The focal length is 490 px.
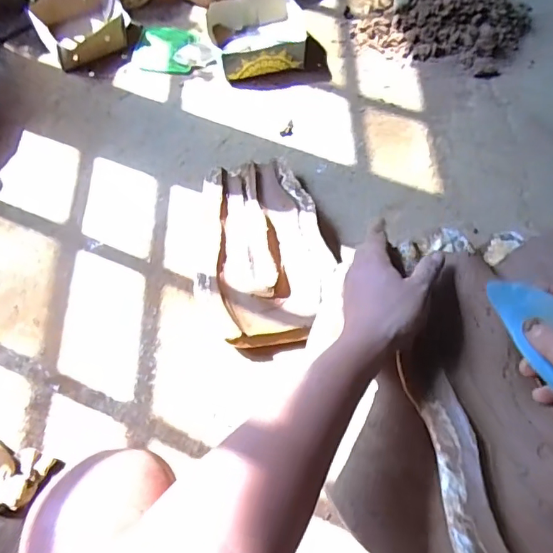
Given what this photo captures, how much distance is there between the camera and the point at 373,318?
1.413 feet

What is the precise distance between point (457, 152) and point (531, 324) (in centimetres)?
68.4

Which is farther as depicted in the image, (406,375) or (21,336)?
(21,336)

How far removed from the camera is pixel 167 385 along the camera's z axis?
2.590 feet

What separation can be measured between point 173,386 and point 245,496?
51.1cm

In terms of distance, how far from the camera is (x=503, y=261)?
525 millimetres

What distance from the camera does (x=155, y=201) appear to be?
0.94 meters

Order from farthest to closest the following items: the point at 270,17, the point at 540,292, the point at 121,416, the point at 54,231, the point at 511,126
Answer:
the point at 270,17, the point at 511,126, the point at 54,231, the point at 121,416, the point at 540,292

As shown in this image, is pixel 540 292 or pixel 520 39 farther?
pixel 520 39

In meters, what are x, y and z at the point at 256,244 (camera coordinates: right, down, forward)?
(-0.033, -0.054, 0.828)

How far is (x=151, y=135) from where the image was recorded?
1.01 m

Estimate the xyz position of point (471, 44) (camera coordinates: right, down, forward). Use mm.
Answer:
(425, -504, 1075)

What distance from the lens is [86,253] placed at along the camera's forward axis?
889 mm

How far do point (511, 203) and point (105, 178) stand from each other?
774 mm

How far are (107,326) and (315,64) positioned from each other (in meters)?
0.71

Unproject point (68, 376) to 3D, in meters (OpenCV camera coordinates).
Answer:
(-0.336, 0.161, 0.800)

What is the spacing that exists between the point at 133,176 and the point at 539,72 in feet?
2.91

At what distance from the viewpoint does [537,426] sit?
440mm

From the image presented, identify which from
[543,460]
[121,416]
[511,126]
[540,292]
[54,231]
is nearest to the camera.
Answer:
[540,292]

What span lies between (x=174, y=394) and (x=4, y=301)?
343 millimetres

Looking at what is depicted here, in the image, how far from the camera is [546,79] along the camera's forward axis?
1.06 metres

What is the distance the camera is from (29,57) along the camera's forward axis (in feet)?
3.58
